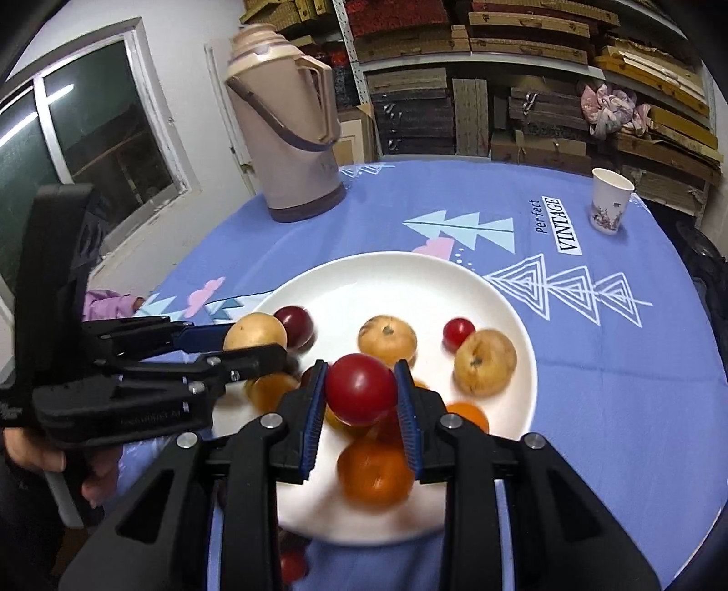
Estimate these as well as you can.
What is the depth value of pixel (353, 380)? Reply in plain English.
Depth: 11.0 centimeters.

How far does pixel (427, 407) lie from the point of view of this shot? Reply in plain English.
8.9 centimeters from the camera.

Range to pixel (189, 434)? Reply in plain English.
Maybe 6.6 centimeters.

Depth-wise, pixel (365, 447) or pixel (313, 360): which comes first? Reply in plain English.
It's pixel (365, 447).

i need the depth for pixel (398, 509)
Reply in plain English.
Somewhere near 13.8 centimeters.

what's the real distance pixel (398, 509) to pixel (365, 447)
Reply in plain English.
approx 5.3 centimeters

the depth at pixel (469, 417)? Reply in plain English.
13.8 centimeters or so.

